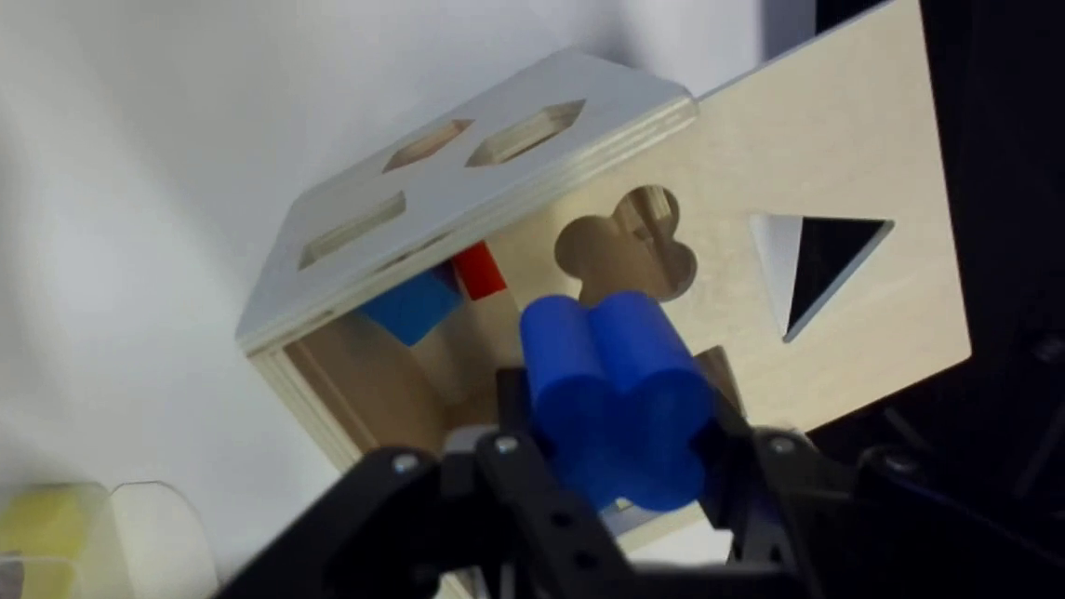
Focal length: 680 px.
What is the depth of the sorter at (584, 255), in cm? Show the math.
Actual size ≈ 21.2 cm
Edges: (246, 307), (946, 200)
Size in the image = √((946 - 246)² + (307 - 200)²) = 708 px
Distance from the camera = focal length · actual size / size in the image = 680 · 21.2 / 708 = 20.4 cm
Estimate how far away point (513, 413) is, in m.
0.144
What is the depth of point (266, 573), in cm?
9.2
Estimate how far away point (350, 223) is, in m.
0.233
